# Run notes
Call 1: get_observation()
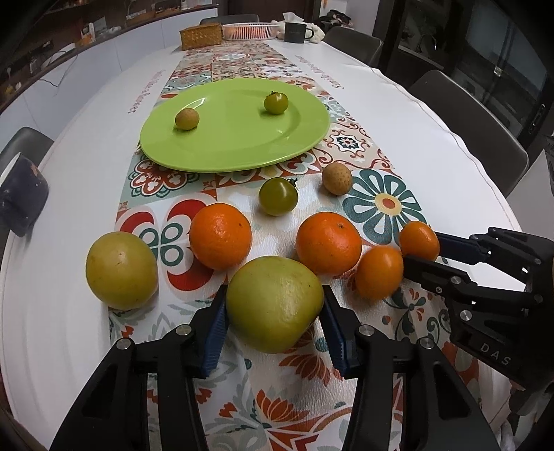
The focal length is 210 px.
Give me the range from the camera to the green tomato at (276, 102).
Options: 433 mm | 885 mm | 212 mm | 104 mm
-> 212 mm
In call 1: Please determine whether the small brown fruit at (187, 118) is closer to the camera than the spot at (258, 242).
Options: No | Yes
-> No
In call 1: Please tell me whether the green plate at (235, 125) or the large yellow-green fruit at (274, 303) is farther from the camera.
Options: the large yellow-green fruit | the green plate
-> the green plate
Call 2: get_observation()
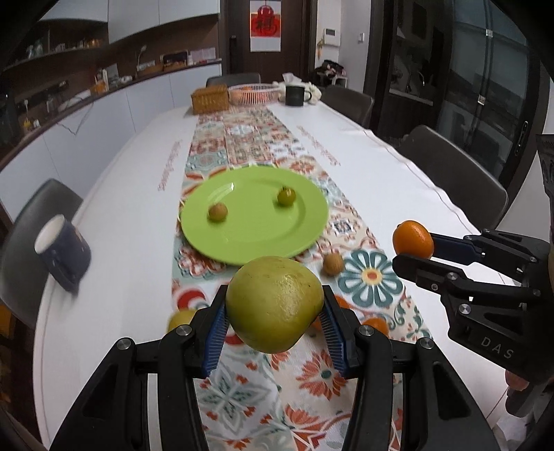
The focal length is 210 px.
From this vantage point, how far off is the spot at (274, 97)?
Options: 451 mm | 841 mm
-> 841 mm
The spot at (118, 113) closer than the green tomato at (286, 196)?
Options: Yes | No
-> No
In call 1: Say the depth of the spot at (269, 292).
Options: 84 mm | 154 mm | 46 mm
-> 84 mm
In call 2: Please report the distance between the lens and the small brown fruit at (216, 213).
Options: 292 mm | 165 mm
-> 292 mm
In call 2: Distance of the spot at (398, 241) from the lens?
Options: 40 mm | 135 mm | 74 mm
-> 135 mm
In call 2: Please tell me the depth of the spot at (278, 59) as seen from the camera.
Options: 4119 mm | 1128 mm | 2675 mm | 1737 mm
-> 1737 mm
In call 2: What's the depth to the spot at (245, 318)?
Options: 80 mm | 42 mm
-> 80 mm
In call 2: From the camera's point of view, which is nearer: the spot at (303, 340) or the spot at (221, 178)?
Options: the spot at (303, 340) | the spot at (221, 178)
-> the spot at (303, 340)
